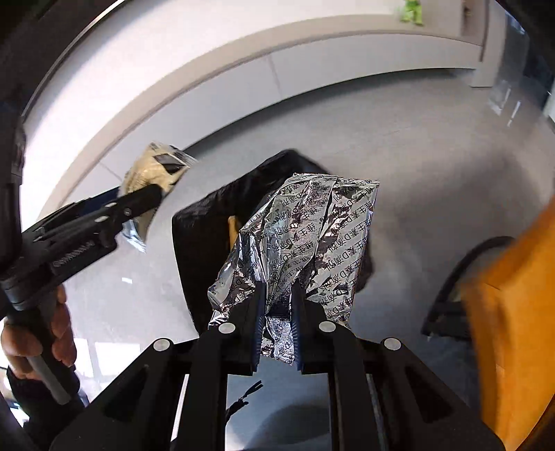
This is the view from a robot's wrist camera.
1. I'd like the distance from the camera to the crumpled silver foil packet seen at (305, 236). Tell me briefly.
12.4 centimeters.
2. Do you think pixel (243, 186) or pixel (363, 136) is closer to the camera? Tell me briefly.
pixel (243, 186)
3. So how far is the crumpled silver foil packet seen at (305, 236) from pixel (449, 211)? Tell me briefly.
Around 61.6 centimeters, point to point.
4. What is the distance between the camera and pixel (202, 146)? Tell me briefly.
About 80.4 centimeters from the camera.
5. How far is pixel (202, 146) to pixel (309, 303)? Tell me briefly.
Somewhere around 88.5 centimeters.
